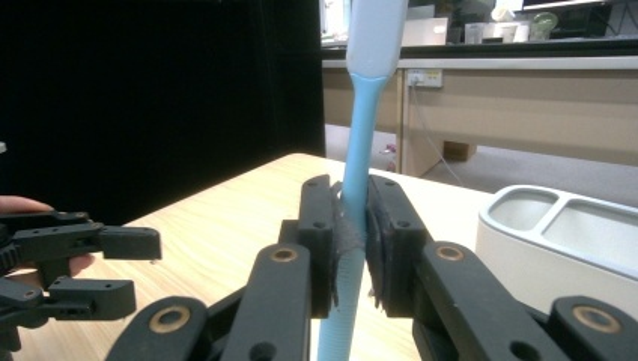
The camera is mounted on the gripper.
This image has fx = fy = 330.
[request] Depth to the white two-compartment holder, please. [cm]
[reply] 22.7 centimeters from the camera.
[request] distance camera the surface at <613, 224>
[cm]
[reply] It's roughly 21.0 centimeters from the lens.
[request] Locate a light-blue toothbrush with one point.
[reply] <364, 128>
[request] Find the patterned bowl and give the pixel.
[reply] I don't see any patterned bowl in this image.
